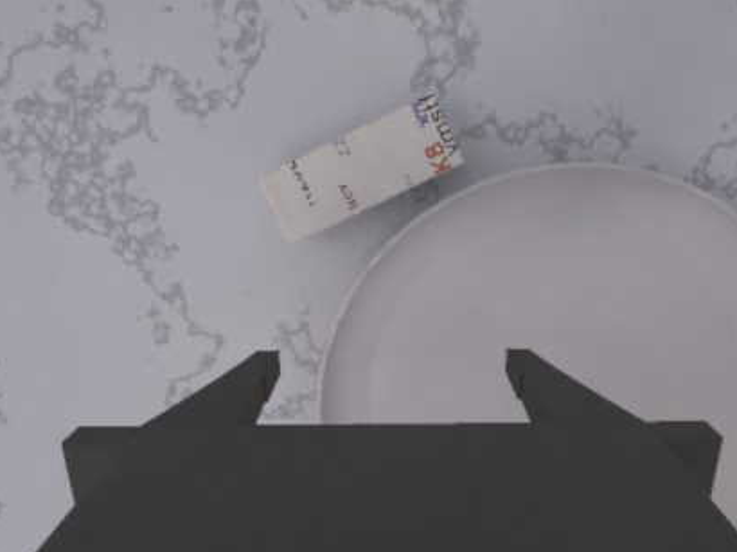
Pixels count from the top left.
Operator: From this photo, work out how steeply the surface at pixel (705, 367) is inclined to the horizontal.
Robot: ~0 degrees.
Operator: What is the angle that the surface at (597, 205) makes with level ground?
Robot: ~20 degrees.
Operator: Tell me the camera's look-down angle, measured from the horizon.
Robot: ~77 degrees.
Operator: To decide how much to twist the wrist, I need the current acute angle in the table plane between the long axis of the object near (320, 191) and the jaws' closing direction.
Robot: ~25 degrees.
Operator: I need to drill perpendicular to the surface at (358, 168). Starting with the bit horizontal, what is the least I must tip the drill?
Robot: ~90 degrees.
